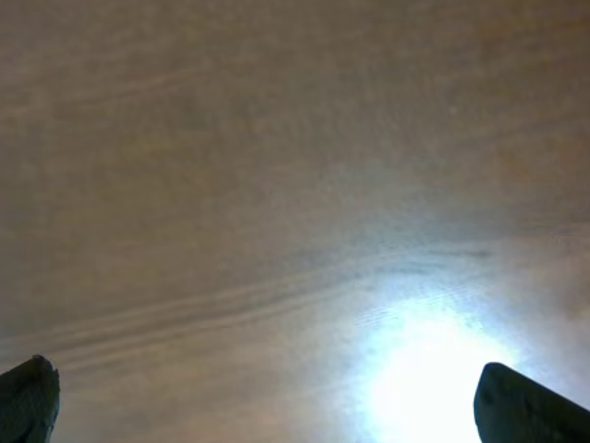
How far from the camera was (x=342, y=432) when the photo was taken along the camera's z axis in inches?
13.66

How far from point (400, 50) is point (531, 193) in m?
0.15

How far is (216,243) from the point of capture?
0.998 feet

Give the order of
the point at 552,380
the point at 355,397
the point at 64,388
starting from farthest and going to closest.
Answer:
the point at 552,380 → the point at 355,397 → the point at 64,388

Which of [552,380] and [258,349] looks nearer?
[258,349]

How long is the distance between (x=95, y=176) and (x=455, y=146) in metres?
0.26

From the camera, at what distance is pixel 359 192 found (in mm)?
320

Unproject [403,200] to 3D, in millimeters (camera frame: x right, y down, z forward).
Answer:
(78, -15, 327)

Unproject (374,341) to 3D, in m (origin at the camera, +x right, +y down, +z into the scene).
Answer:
(0.061, 0.092, 0.340)

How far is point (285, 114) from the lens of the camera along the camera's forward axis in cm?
30.1

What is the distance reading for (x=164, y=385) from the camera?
1.023ft

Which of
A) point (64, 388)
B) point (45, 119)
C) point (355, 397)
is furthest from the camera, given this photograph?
point (355, 397)

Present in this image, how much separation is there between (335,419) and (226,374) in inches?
3.75

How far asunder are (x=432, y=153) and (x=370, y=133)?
0.05 metres

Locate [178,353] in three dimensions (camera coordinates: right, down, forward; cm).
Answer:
(-8.4, 9.5, 31.0)

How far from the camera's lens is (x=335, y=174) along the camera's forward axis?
31.4 cm

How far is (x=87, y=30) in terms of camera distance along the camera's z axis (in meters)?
0.27

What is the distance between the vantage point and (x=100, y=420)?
12.06 inches

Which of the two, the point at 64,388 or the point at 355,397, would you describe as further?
the point at 355,397

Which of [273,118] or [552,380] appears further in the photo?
[552,380]

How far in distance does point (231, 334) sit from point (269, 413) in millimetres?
72

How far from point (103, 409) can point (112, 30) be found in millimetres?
261

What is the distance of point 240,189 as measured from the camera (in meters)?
0.30
